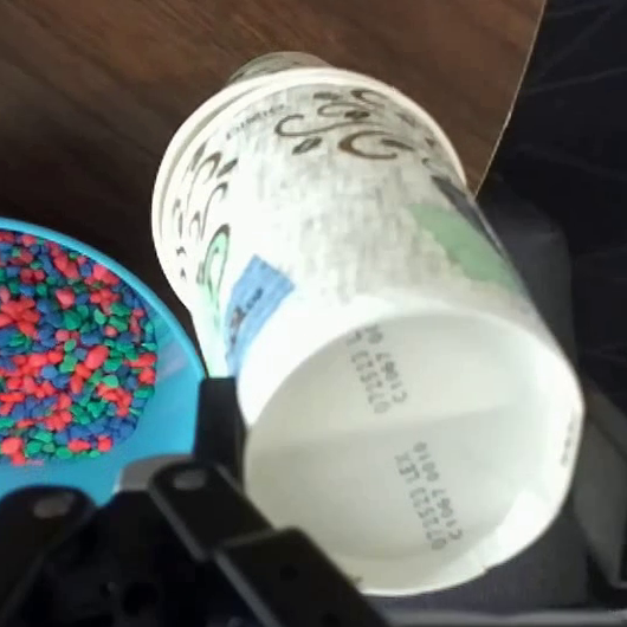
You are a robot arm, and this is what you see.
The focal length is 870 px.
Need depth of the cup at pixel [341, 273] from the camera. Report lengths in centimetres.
14.9 centimetres
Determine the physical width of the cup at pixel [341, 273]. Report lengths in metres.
0.057 metres
